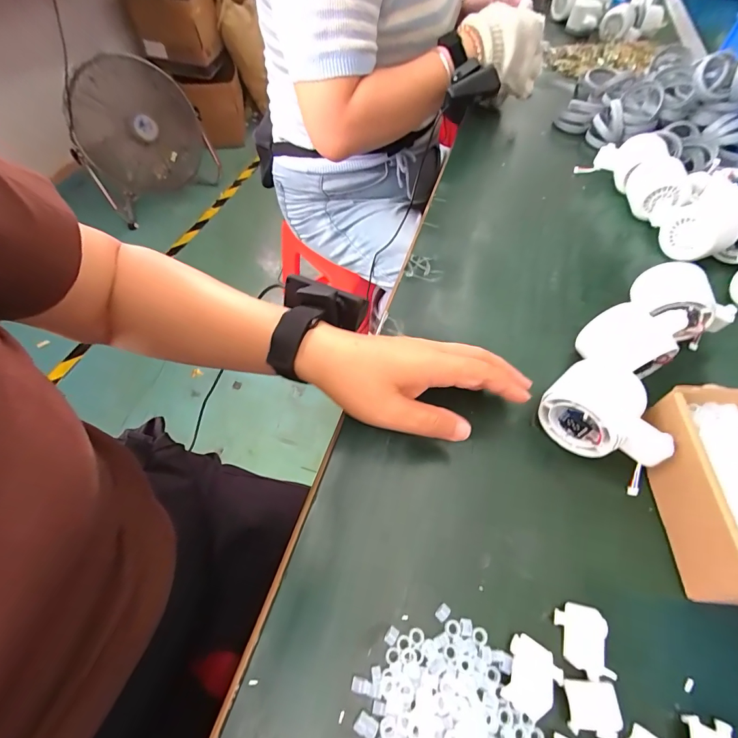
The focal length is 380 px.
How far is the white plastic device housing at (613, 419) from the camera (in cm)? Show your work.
Edge pixels: (560, 376), (659, 464)
Real span ≈ 9.9 cm
Span in pixels = √((659 − 560)² + (464 − 376)²) = 132 px
Distance from the camera = focal length × real span ÷ span in pixels = 380 × 9.9 ÷ 132 = 28.5 cm
